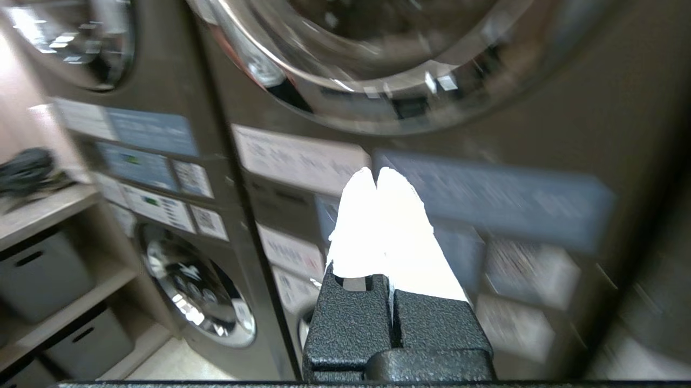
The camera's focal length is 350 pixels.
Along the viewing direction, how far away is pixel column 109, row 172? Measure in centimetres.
Estimated at 100.5 cm.
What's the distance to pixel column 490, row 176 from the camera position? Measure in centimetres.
45.5 cm from the camera.
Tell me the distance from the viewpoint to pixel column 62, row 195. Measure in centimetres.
Its depth is about 124.5 cm.
